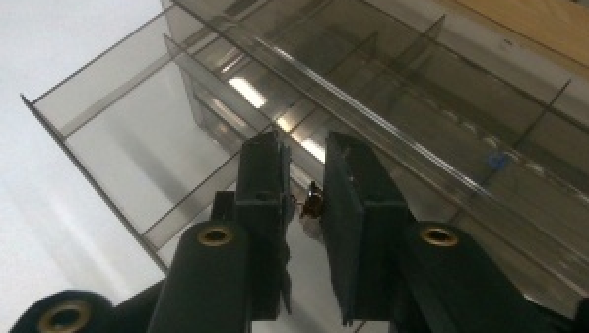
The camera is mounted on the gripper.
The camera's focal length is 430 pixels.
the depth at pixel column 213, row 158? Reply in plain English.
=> The depth of pixel column 213, row 158 is 26.3 cm.
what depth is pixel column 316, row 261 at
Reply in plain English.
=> Seen from the camera, pixel column 316, row 261 lies at a depth of 23.2 cm.
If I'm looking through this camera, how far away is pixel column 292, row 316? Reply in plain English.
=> Pixel column 292, row 316 has a depth from the camera of 21.8 cm.
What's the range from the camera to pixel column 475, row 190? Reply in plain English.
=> Pixel column 475, row 190 appears at a camera distance of 13.9 cm.
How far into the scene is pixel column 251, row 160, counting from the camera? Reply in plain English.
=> From the lens, pixel column 251, row 160 is about 9.1 cm away.
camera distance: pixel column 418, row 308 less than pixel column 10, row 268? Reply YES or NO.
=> YES
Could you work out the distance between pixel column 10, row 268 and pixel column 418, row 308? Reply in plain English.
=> Taking depth into account, pixel column 10, row 268 and pixel column 418, row 308 are 23.6 cm apart.
